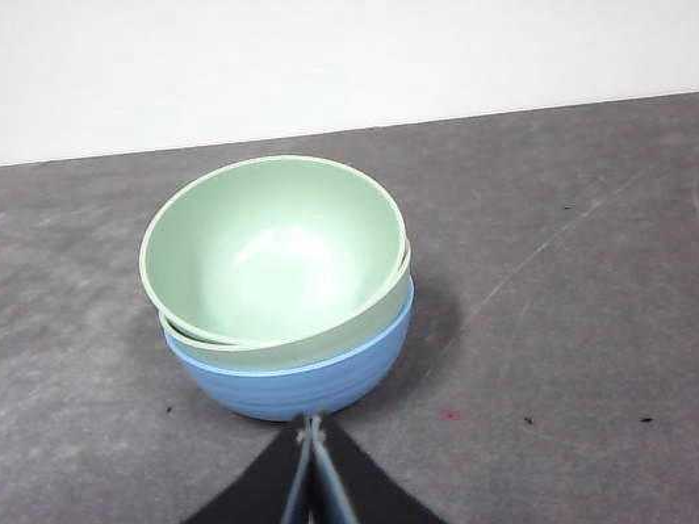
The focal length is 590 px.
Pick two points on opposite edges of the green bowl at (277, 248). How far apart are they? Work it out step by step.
Actual size ≈ 13.2 cm
Opposite edges: (141, 250), (404, 250)
Size in the image = 404 - 141 = 263 px
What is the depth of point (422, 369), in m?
0.34
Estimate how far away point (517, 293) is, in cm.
38.7
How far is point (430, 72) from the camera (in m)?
0.69
